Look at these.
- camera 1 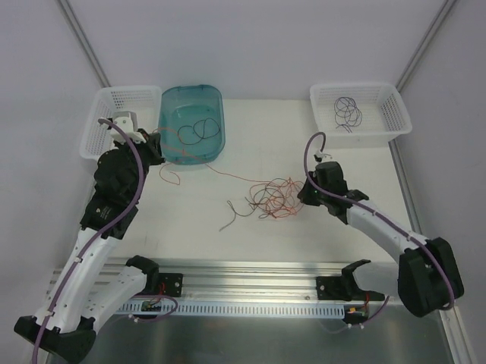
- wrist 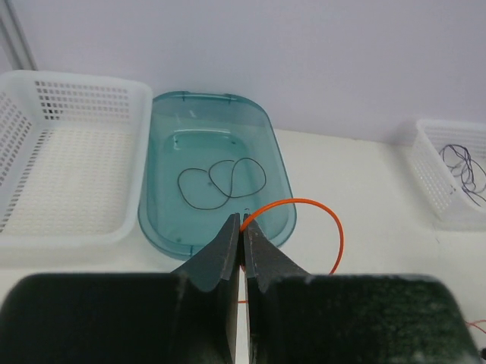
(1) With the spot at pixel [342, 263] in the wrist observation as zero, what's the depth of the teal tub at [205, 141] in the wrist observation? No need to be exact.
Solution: Roughly 120 mm farther from the camera.
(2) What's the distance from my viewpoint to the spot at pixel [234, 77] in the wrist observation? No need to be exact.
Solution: The depth is 615 mm.
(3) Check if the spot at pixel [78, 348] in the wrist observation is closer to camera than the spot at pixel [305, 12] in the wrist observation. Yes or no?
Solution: Yes
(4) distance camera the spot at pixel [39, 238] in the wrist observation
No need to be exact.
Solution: Roughly 359 mm.
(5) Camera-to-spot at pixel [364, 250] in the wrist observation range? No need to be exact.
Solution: It's 572 mm away.
